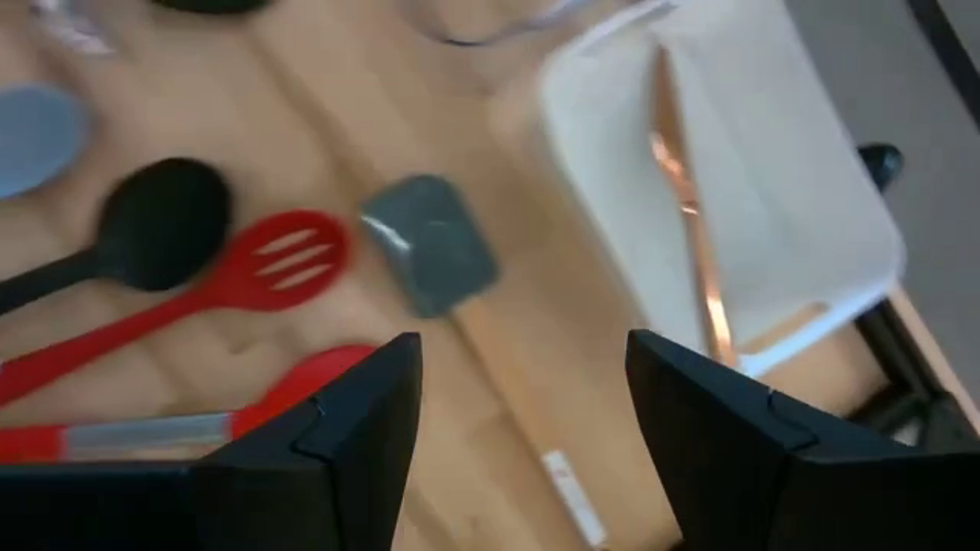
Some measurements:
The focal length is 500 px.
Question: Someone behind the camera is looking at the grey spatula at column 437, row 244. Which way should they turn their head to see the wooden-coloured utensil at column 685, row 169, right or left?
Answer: right

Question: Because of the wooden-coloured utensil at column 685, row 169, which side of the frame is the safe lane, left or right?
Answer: left

